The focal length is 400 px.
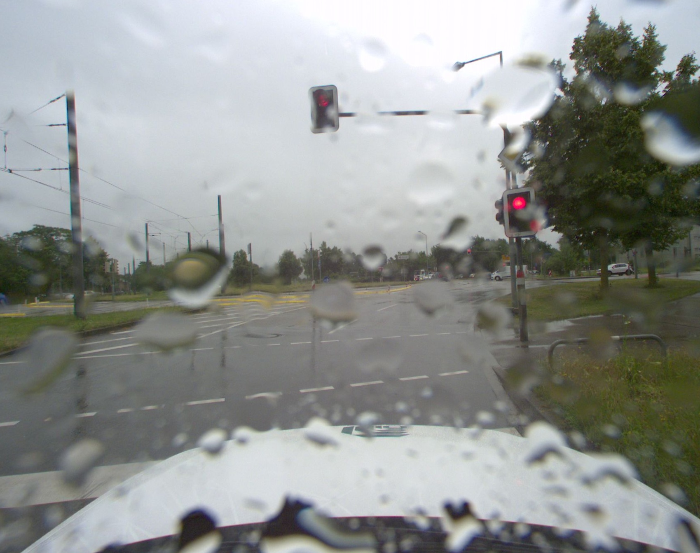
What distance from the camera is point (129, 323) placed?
12.9 m

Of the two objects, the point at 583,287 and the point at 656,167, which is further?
the point at 583,287

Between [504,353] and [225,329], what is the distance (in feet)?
25.9

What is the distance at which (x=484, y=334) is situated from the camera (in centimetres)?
959

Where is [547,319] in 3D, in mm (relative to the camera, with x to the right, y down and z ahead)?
(5657, 1210, 11124)

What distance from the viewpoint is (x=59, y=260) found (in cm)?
7413

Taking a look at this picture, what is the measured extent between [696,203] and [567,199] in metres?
10.3

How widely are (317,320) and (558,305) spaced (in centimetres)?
1153

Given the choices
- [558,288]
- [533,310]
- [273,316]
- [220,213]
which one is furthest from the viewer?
[220,213]

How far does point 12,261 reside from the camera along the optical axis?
76652 millimetres

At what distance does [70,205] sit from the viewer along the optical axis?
14810 mm

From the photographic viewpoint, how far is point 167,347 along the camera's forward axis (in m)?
8.81

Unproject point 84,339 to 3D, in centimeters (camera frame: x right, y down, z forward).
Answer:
(-678, 159, 1065)

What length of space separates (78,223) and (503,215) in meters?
14.9

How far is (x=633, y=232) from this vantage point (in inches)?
921

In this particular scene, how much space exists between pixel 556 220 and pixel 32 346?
21518 millimetres

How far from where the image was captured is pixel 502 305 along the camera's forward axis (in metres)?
15.0

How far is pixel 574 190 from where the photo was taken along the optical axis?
15.0m

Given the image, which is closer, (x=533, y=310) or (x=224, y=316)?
(x=533, y=310)

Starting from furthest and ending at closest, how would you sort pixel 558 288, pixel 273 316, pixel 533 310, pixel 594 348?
pixel 558 288 → pixel 273 316 → pixel 533 310 → pixel 594 348

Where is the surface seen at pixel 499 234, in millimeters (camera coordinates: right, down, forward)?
(3248, -899, 8431)

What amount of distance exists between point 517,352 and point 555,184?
10357 mm

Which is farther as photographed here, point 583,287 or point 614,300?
point 583,287
